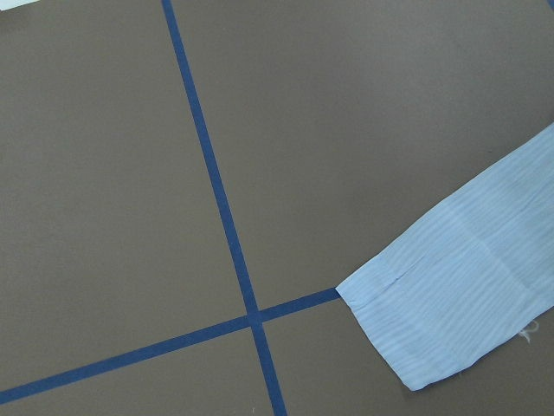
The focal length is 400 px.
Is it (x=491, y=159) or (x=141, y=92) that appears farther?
(x=141, y=92)

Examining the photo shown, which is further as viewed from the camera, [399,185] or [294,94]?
[294,94]

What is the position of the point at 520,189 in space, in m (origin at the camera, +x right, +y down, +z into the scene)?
(0.227, -0.020, 0.375)

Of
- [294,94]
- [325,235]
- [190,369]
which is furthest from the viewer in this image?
[294,94]

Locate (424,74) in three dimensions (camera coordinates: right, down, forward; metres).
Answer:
(0.150, -0.139, 0.411)

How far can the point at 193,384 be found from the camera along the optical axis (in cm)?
33.2

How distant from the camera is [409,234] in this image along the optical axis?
0.364 metres

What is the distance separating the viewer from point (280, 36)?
1.401 feet

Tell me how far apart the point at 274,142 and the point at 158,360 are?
0.222 m

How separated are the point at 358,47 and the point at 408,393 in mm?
334

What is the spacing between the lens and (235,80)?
1.355ft

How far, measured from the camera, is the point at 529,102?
400mm

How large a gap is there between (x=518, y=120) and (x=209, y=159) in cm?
30.6

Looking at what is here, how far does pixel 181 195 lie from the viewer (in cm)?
37.9

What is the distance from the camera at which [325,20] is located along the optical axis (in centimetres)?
43.2

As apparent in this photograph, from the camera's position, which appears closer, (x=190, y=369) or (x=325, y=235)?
(x=190, y=369)

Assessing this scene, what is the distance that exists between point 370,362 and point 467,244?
136 mm

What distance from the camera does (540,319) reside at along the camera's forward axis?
34.2cm

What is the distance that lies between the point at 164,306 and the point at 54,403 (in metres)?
0.115

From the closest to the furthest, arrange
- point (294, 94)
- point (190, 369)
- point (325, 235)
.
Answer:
point (190, 369), point (325, 235), point (294, 94)

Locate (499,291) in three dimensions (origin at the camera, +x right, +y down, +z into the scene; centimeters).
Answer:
(19.3, 7.0, 34.8)

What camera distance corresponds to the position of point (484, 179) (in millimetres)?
378

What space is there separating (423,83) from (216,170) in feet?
0.742
